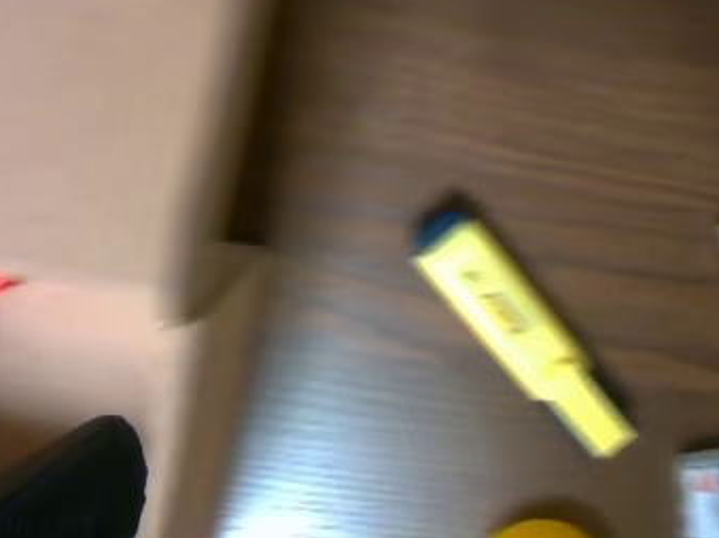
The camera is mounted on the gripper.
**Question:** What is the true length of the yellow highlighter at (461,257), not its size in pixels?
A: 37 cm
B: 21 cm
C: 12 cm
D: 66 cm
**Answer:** C

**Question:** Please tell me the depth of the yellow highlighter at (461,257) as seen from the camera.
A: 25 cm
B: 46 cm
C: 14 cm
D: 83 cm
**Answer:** A

